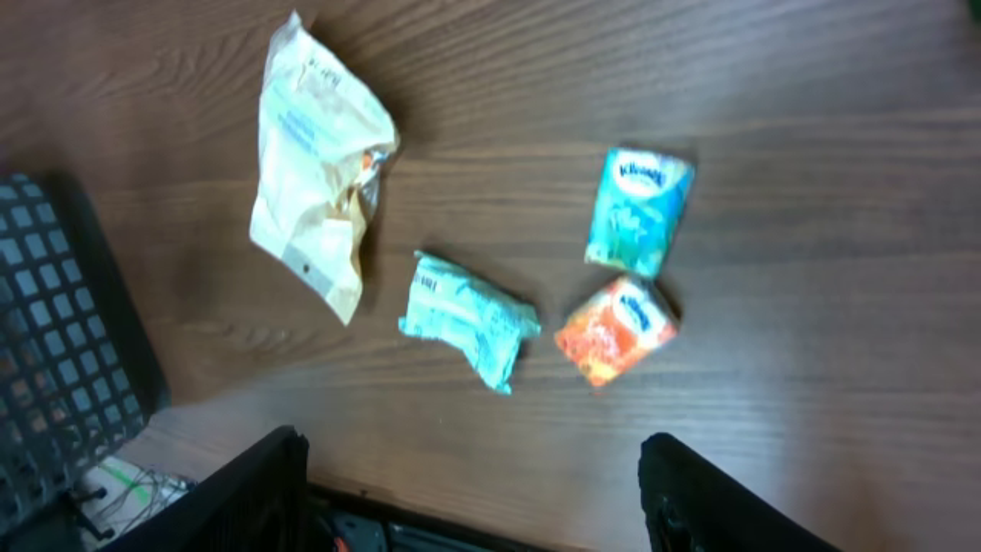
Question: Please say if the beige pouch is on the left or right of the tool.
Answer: It's left for the beige pouch.

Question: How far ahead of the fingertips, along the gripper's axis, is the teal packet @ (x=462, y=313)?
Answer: About 0.271 m.

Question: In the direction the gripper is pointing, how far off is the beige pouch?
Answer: 0.284 m along the approach axis.

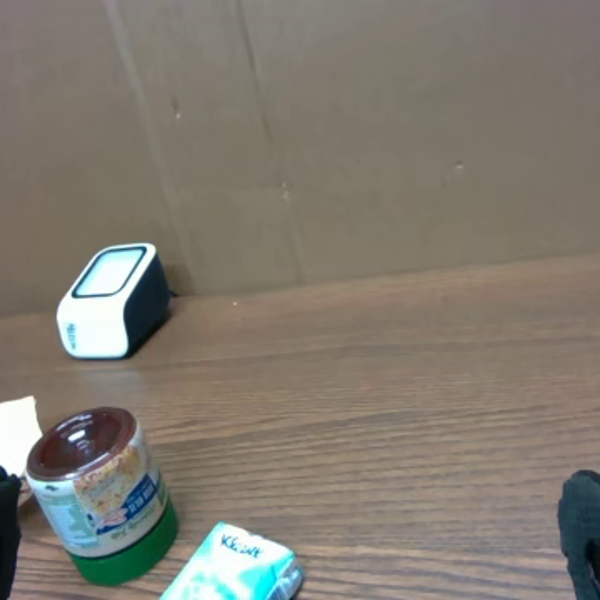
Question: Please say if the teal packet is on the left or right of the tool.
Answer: It's left for the teal packet.

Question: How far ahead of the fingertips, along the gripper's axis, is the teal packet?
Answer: About 0.123 m.

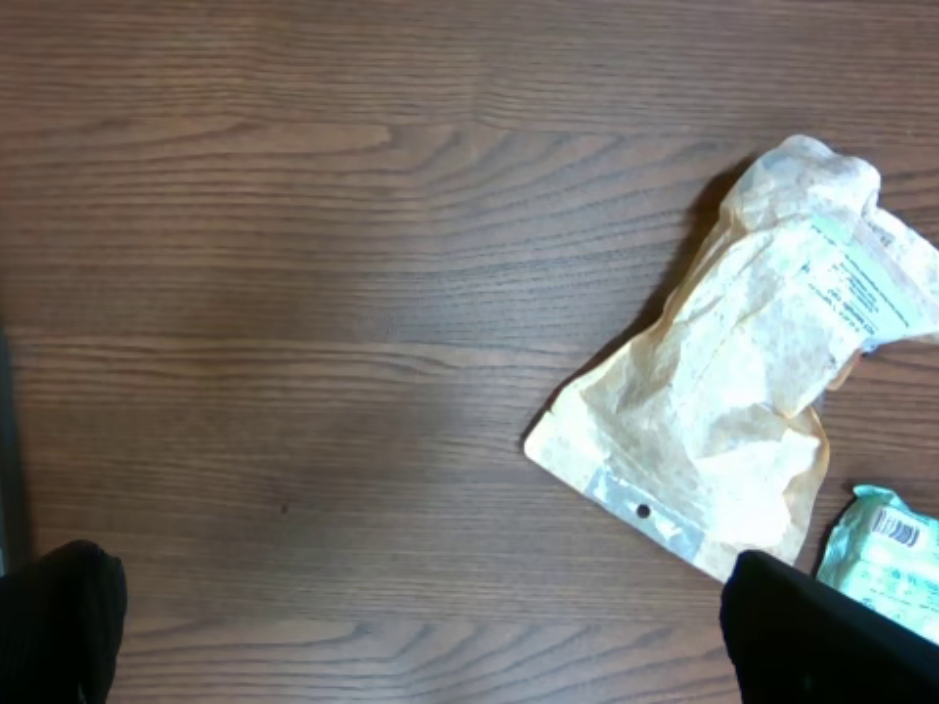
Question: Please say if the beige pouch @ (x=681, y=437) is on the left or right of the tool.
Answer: It's right for the beige pouch.

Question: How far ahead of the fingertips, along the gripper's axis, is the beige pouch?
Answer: About 0.208 m.

